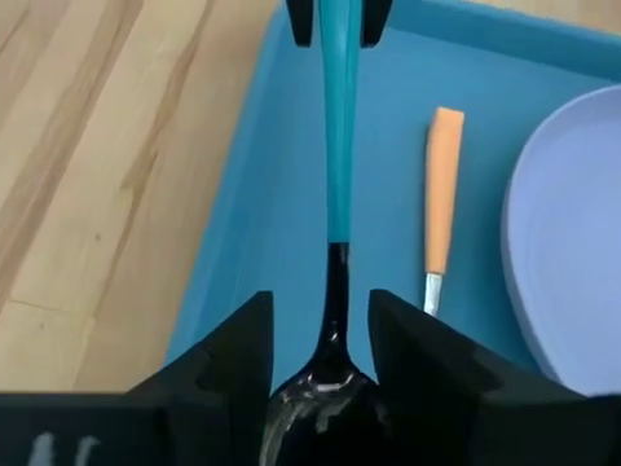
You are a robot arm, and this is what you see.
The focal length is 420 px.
> Could you check which is nearer to the camera, the point at (110, 352) or the point at (603, 250)? Return JSON.
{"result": "point at (110, 352)"}
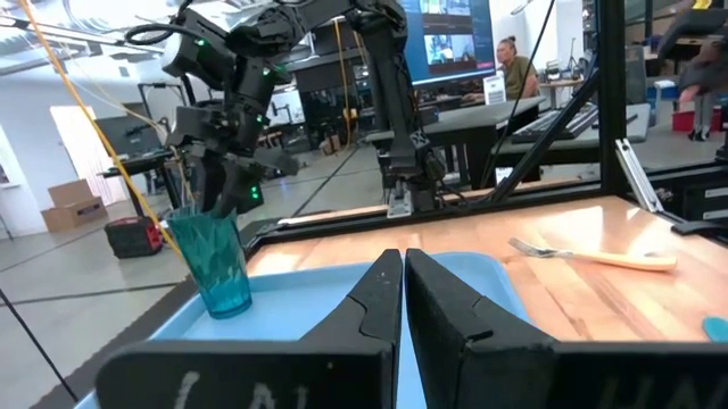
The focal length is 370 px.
> Could you check which is nearer to the camera, the point at (439, 192) or the point at (691, 133)? Return JSON.
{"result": "point at (439, 192)"}
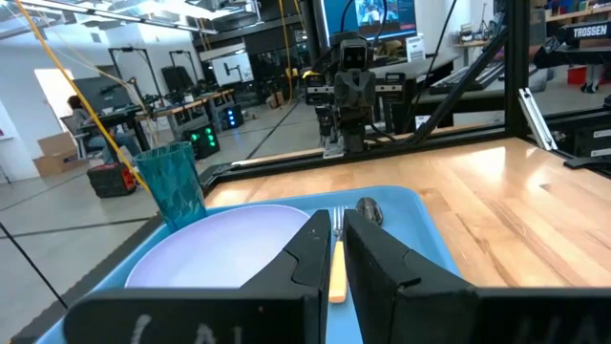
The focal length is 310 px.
> Could you check which is nearer to the camera, the point at (338, 269) or the point at (134, 119)? Return JSON.
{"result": "point at (338, 269)"}
